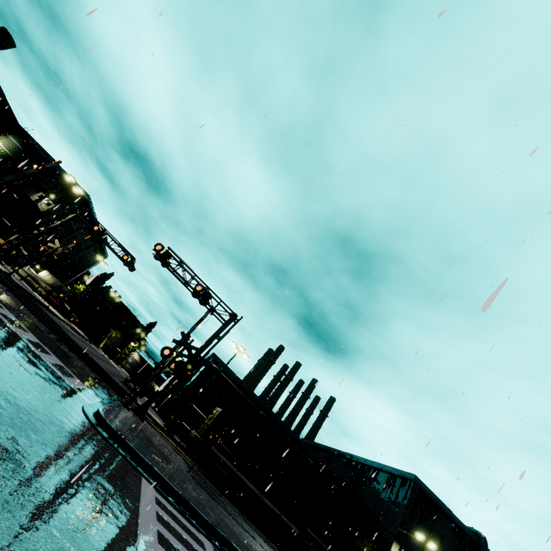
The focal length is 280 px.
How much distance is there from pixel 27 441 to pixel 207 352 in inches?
591

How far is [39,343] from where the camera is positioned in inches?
474

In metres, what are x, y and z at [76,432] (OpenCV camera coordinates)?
(-4.78, 3.77, 6.61)

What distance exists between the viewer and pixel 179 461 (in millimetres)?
14867

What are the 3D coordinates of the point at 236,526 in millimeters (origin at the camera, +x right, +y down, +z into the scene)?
(-1751, 11216, 12312)

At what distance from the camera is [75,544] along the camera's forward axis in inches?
132

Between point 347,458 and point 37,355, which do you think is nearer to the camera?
point 37,355

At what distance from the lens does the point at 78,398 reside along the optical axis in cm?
971

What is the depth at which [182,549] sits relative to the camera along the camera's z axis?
5.95 m

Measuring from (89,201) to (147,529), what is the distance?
51205 millimetres

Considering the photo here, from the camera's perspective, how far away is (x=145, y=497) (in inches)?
268

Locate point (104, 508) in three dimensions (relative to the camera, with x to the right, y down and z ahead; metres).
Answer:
(-2.90, 3.96, 4.68)

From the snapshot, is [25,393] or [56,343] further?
[56,343]

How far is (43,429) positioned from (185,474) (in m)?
9.81

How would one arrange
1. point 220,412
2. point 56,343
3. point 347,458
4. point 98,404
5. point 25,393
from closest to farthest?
1. point 25,393
2. point 98,404
3. point 56,343
4. point 220,412
5. point 347,458

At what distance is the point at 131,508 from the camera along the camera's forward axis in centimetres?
558

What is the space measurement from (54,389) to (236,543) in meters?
7.75

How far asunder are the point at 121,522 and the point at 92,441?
307cm

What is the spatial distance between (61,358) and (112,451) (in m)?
8.47

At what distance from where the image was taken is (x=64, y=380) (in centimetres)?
1008

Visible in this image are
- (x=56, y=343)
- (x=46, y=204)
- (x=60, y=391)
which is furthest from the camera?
(x=46, y=204)

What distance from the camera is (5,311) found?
12.0 metres

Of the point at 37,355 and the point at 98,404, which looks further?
the point at 98,404
